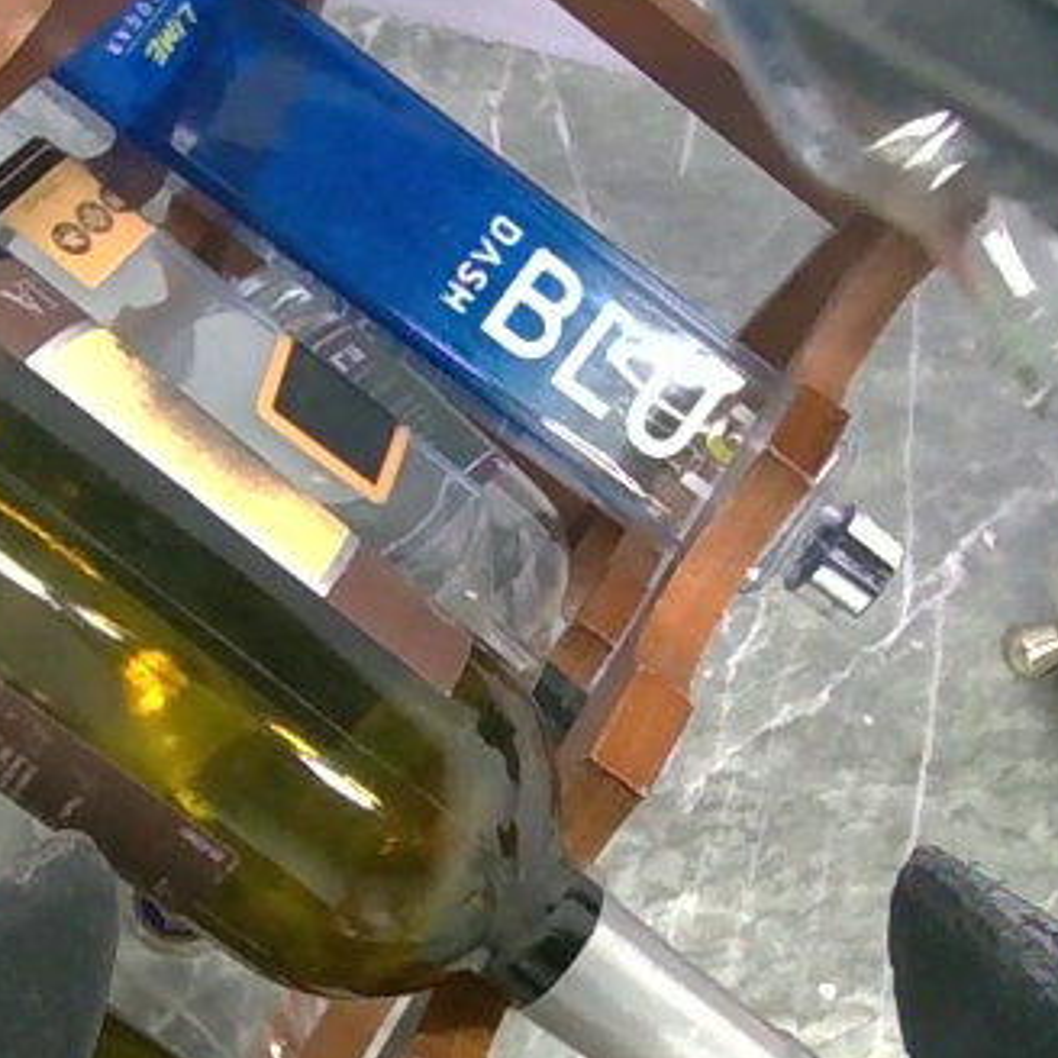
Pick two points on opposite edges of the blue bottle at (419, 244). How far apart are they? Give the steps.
True size ≈ 5.8 cm
Edge pixels: (367, 312), (493, 152)
Apparent size = √((493 − 367)² + (312 − 152)²) = 204 px
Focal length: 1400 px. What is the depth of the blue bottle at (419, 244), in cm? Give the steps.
Distance = focal length × true size ÷ apparent size = 1400 × 5.8 ÷ 204 = 39.8 cm
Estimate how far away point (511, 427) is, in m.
0.415
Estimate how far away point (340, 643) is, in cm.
22.8
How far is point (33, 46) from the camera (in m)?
0.314
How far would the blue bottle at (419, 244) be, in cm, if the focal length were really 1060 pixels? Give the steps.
Distance = focal length × true size ÷ apparent size = 1060 × 5.8 ÷ 204 = 30.1 cm
